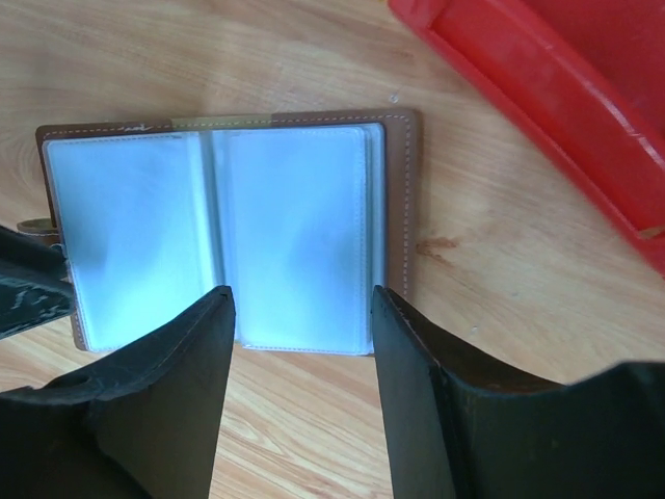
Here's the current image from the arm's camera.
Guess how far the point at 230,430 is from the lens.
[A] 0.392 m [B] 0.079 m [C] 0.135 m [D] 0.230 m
D
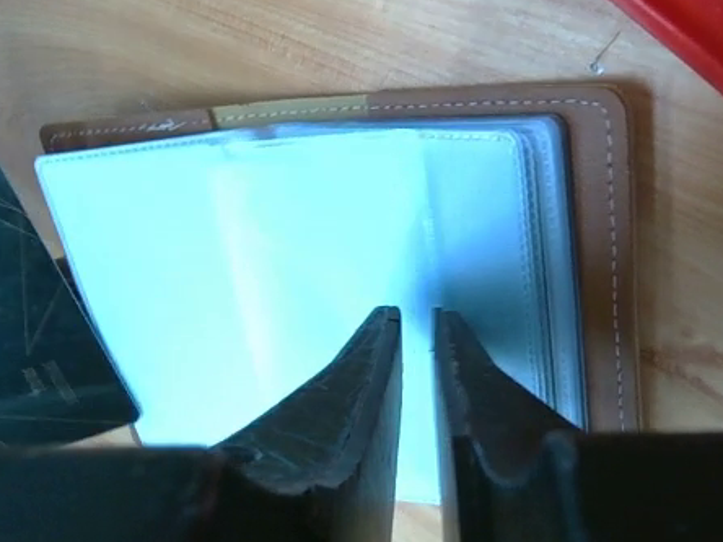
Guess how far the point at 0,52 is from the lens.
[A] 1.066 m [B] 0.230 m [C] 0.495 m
B
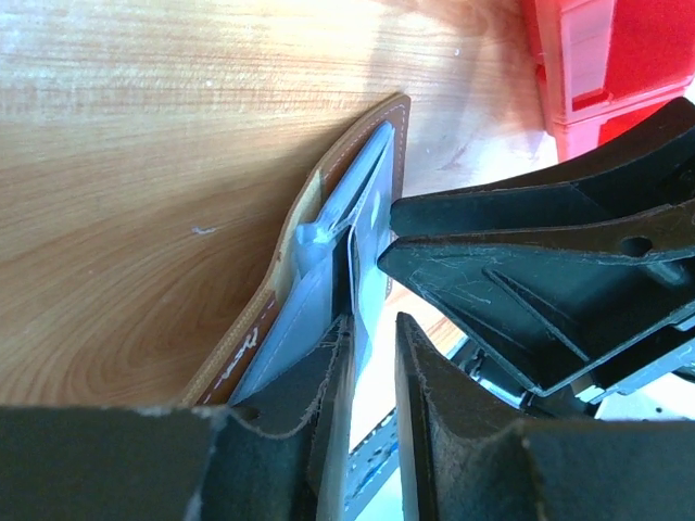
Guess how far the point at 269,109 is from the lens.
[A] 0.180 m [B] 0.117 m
B
